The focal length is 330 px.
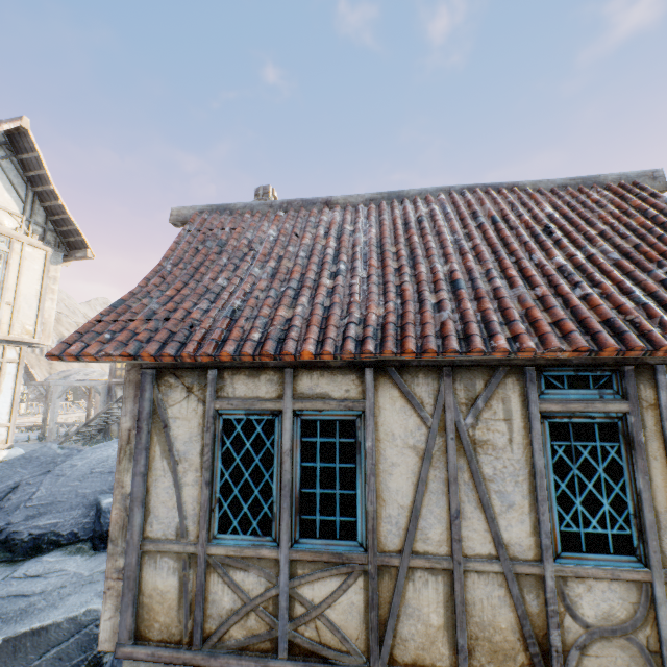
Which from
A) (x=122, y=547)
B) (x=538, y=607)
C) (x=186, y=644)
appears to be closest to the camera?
(x=538, y=607)

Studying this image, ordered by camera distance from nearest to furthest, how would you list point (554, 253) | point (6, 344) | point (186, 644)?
point (186, 644), point (554, 253), point (6, 344)

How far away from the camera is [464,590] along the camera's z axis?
3088mm

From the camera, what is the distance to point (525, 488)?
3158 millimetres

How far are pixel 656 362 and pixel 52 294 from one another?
14.1m

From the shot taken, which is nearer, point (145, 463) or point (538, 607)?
point (538, 607)

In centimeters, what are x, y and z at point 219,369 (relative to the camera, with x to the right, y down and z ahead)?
(-127, 40, 371)

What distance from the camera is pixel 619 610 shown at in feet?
9.59

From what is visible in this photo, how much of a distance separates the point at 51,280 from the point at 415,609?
42.2 ft

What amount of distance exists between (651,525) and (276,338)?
381 cm

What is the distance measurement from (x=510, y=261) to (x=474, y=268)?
516mm

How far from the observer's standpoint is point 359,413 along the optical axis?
11.3 ft

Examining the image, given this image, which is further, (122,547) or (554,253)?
(554,253)

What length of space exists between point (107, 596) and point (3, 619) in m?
1.54

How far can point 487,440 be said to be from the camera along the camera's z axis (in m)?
3.26

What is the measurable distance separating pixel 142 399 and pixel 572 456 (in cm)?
445

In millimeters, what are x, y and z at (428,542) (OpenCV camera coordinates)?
(911, 1996, 3186)

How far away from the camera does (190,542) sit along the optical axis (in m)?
3.45

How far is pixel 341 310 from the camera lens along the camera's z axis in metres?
3.70

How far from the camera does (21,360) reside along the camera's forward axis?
973 cm

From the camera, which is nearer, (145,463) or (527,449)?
(527,449)

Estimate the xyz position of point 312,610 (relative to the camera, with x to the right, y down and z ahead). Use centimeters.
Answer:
(-21, 266, 320)

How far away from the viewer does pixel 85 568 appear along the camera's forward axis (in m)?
4.70
